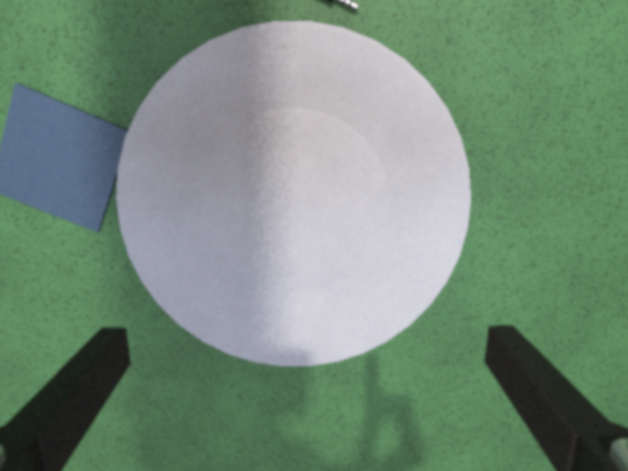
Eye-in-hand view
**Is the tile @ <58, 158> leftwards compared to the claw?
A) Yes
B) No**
A)

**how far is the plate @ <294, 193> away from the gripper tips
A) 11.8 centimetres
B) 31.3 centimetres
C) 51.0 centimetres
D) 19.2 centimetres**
D)

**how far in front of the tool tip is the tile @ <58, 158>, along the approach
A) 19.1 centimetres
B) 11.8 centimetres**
A)

